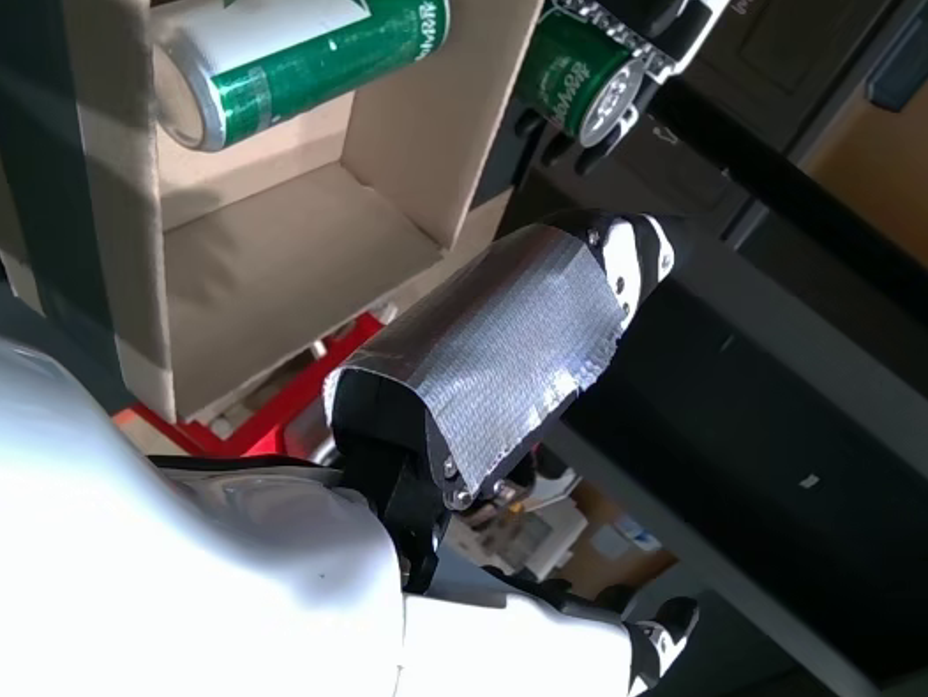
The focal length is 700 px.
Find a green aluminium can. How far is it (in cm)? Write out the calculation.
Location: (581, 76)
Opposite edges: (547, 115), (604, 35)
Apparent size = sqrt((604 - 547)**2 + (115 - 35)**2) = 98 px
Real size ~ 4.9 cm
Distance = focal length * real size / apparent size = 700 * 4.9 / 98 = 35.0 cm
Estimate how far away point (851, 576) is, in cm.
238.1
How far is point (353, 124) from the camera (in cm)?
39.5
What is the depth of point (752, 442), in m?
2.351
